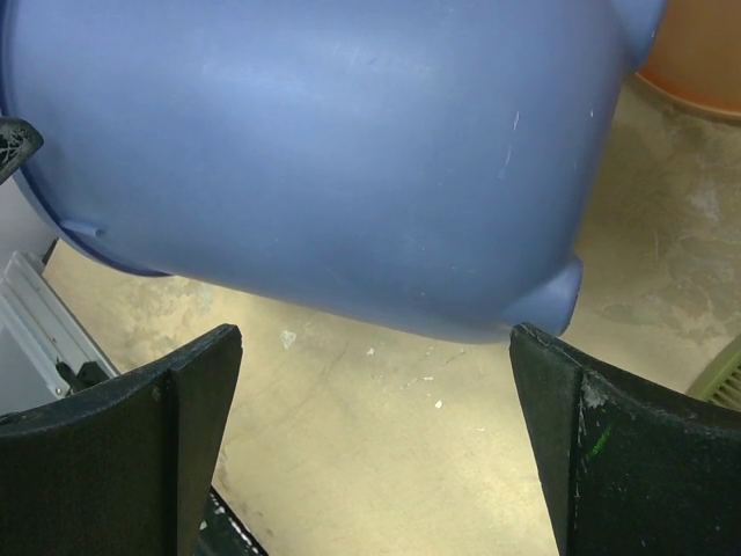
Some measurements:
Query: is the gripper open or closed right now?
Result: It's open, with a wide gap between the fingers.
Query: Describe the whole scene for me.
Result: A large blue plastic container, bin-like in shape, lies on its side across the top of the view, above a worn tan floor. Two black gripper fingers come in from the bottom corners. Part of an orange object shows at the top right, a green slatted edge at the right, and some grey and white items at the left.
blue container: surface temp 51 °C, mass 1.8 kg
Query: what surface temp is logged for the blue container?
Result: The logged surface temp is 51 °C.
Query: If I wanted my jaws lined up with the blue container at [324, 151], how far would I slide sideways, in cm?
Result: left 1.8
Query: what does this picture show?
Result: A wrist camera view of a blue plastic container on its side over a scuffed tan floor, with two black gripper fingers in the foreground.
